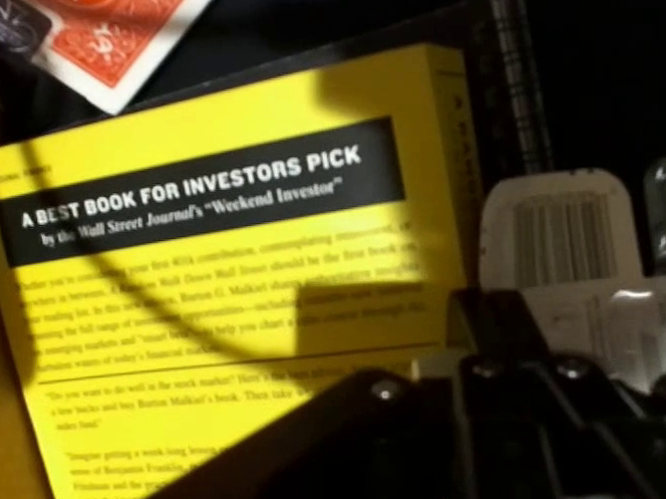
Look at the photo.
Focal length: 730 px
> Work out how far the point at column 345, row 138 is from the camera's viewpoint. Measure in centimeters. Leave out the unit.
17.5
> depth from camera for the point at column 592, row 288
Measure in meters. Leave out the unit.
0.170
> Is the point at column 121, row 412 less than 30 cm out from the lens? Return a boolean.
true
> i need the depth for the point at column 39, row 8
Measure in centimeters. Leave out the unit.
21.3
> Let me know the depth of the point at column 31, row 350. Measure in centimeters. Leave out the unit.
21.9
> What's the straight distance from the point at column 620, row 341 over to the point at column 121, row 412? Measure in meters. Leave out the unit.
0.138
